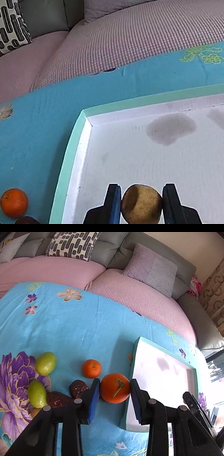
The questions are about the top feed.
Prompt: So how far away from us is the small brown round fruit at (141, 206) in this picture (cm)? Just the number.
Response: 10.2

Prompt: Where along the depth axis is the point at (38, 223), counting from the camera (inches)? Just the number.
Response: 7.9

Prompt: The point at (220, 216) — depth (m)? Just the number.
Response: 0.158

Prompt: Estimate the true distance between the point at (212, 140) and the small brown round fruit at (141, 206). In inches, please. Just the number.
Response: 6.1

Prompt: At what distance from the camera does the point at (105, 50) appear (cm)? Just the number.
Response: 49.9

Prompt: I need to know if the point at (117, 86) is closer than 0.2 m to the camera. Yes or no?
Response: No

